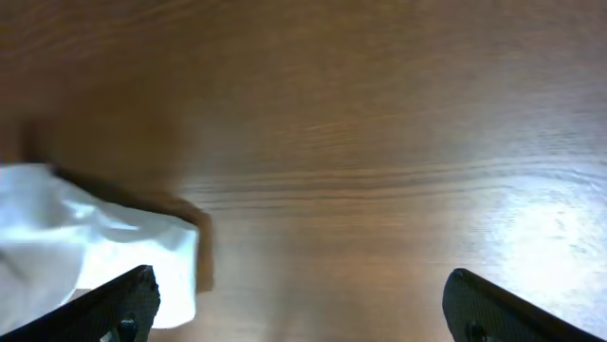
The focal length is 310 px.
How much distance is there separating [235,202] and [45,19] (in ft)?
0.76

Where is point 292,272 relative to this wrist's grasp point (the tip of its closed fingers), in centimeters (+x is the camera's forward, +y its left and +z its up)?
(22.7, 0.8, -7.2)

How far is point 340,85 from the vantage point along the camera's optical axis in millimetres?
228

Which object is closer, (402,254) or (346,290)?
(402,254)

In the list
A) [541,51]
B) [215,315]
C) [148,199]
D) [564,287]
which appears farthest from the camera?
[215,315]

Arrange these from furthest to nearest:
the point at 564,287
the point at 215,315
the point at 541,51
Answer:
the point at 215,315 > the point at 564,287 > the point at 541,51

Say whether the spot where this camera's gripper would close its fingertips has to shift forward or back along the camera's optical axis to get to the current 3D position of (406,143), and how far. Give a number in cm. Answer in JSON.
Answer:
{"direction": "forward", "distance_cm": 14.0}

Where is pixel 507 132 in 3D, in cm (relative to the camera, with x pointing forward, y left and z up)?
(21.4, -14.5, 2.6)

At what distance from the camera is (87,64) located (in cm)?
27.4

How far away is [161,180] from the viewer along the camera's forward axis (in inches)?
12.26

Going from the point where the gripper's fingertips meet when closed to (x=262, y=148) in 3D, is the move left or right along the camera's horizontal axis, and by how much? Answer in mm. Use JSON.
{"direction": "left", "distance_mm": 33}

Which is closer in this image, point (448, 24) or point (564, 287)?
point (448, 24)

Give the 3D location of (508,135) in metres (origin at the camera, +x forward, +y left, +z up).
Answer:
(0.214, -0.146, 0.024)

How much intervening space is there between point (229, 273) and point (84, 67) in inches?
9.79

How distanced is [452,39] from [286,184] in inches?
6.60

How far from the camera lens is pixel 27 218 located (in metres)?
0.30

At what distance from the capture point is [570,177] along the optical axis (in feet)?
0.71

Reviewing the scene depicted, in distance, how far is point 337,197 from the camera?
26.9 cm

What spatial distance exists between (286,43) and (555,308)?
316 mm

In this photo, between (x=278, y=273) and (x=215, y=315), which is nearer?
(x=278, y=273)

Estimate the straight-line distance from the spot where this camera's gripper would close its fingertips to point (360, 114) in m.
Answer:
0.17

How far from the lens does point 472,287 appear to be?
0.265 feet

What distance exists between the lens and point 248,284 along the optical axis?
1.140ft

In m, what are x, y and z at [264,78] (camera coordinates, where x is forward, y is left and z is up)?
(0.240, 0.028, 0.071)

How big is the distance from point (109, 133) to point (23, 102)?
0.10 meters

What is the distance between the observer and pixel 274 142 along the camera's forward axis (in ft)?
0.86

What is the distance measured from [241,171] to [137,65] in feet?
0.42
